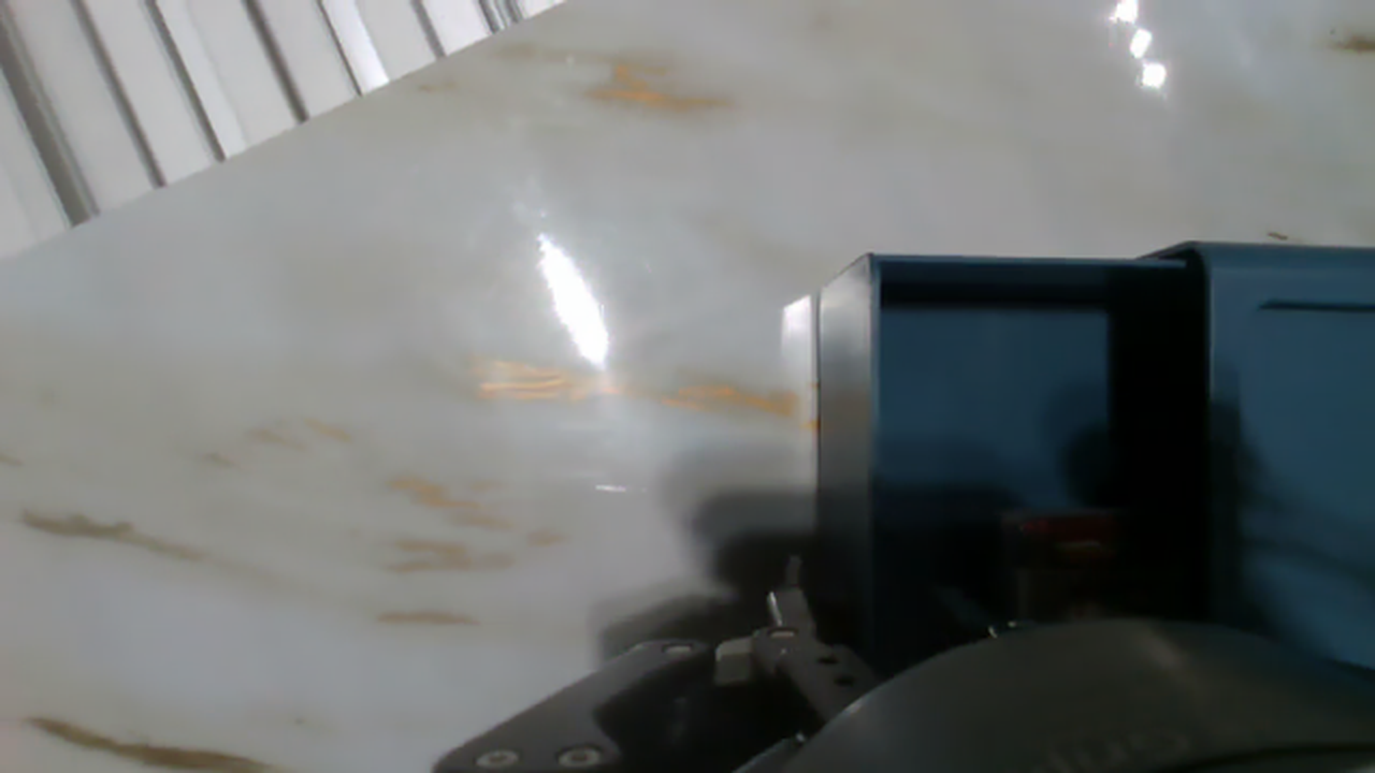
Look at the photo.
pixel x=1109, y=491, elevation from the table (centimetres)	3.7
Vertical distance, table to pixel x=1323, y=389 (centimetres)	7.3
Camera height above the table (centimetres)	30.0
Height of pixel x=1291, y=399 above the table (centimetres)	7.4
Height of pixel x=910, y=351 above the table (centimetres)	3.5
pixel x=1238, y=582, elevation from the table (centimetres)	7.3
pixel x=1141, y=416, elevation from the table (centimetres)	3.8
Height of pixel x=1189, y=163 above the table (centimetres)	0.0
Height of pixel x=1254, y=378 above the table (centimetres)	7.5
